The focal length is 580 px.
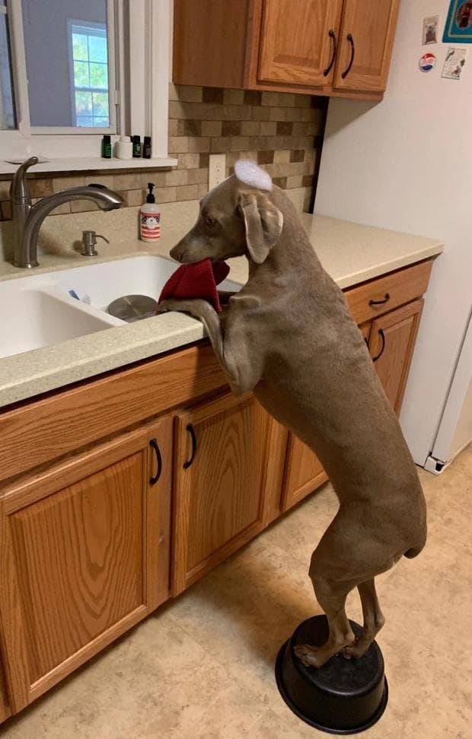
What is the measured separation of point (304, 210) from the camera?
8.09 feet

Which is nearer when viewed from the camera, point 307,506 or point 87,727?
point 87,727

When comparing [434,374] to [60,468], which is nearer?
[60,468]

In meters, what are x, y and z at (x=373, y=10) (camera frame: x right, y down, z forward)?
(0.45, -1.17, 1.87)

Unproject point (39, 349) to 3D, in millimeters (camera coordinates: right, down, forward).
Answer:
(-355, -37, 1045)

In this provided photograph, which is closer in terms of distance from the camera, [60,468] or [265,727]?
[60,468]

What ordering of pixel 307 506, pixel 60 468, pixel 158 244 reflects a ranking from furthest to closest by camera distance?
pixel 307 506 → pixel 158 244 → pixel 60 468

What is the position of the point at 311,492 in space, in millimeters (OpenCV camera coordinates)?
(278, 451, 2117)

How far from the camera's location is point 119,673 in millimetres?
1483

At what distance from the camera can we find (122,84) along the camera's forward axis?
1.75 m

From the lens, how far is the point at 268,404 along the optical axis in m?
1.27

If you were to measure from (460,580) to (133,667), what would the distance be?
1.06 meters

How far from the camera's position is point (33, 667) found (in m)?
1.23

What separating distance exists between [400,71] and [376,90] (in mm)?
109

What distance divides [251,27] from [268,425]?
1.08m

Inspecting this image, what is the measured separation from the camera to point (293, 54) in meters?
1.67

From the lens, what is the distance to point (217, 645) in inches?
62.1

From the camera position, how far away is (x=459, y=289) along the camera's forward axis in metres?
2.10

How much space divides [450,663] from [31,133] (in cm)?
187

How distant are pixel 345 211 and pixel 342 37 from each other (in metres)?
0.67

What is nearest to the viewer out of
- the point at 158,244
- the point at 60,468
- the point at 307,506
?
the point at 60,468

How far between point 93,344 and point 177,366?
0.20 metres

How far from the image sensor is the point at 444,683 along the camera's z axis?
1.53 meters
